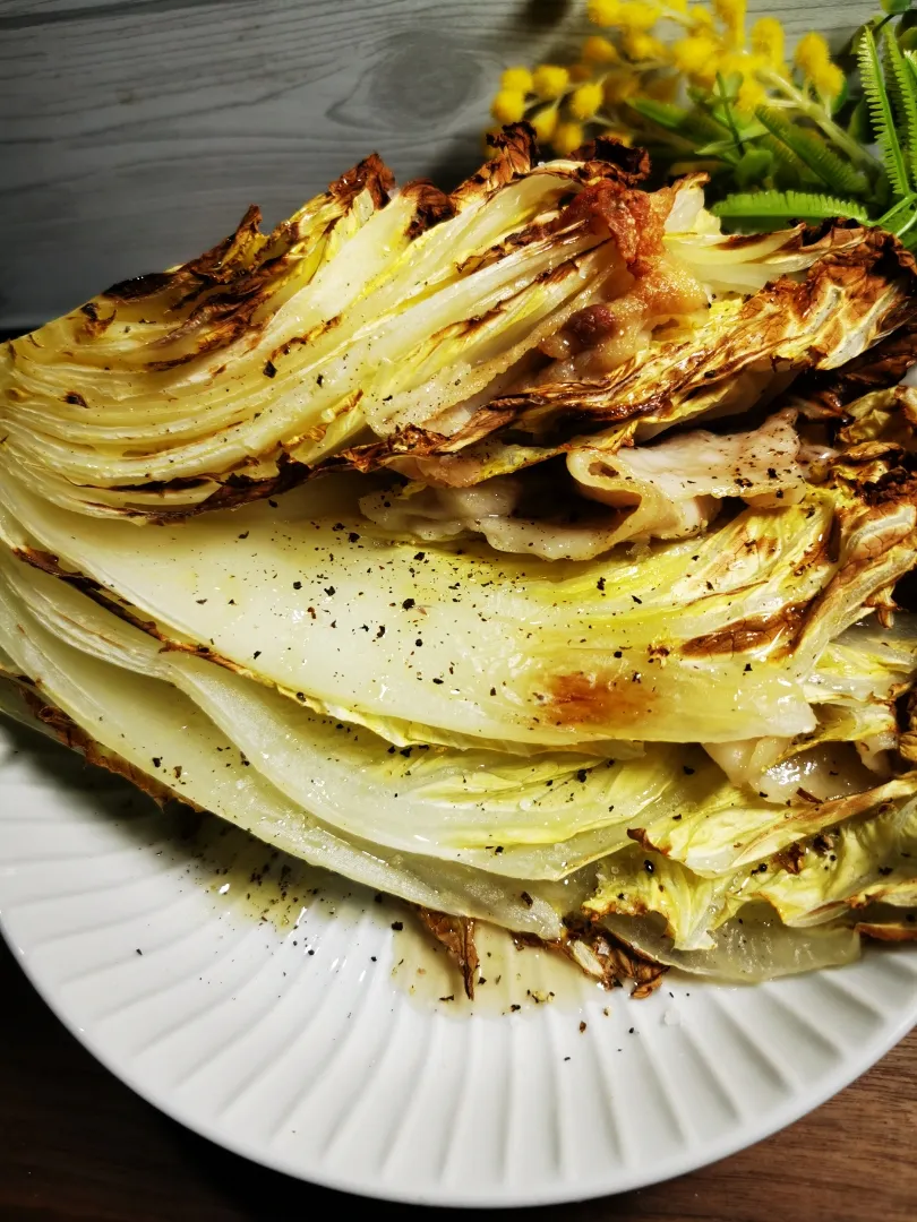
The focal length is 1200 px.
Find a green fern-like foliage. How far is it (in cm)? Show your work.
Location: (788, 207)
Edge pixels: (713, 205), (865, 208)
Size in the image = √((865 − 713)² + (208 − 205)²) = 152 px
Actual size ≈ 5.0 cm
Depth = focal length × actual size ÷ size in the image = 1200 × 5.0 ÷ 152 = 39.5 cm
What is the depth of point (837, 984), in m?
0.328
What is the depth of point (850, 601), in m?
0.327
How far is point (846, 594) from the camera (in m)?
0.325
